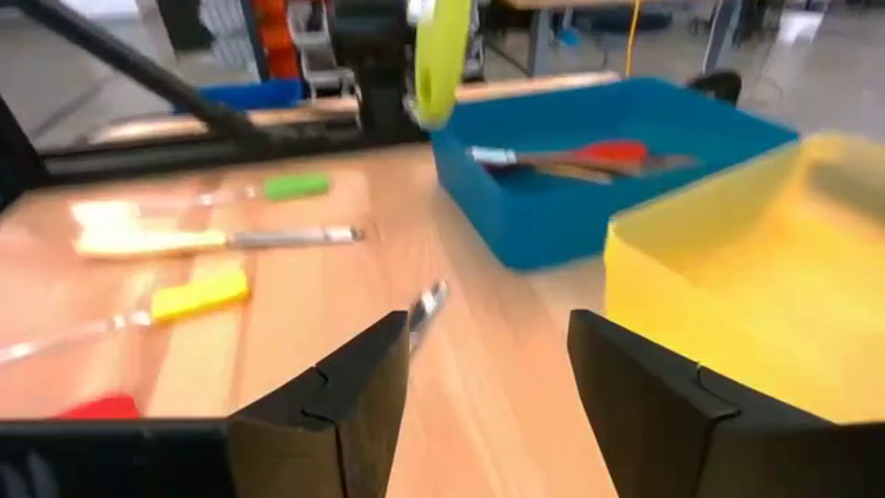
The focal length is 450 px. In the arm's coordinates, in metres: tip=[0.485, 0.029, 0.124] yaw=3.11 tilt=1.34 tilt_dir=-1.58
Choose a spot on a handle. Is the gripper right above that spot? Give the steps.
Handle: at (185, 299)
Going straight down, the gripper lands: below the picture
Offset right in the picture ≈ -0.191 m
Offset up in the picture ≈ 0.148 m
Picture right, in the arm's axes = (cos(yaw), sin(yaw)) = (cos(3.11), sin(3.11)) = (-1.000, 0.032)
Picture up, in the arm's axes = (-sin(yaw), cos(yaw)) = (-0.032, -1.000)
Move = offset right × picture right + offset up × picture up = -0.191 × (-1.000, 0.032) + 0.148 × (-0.032, -1.000) = (0.186, -0.154) m
Target = tip + move = (0.485, 0.029) + (0.186, -0.154) = (0.671, -0.125) m
Length of the move = √(0.186² + (-0.154)²) = 0.241 m
Lined up (within 0.02 m)? 0.241 ≥ 0.02, so no
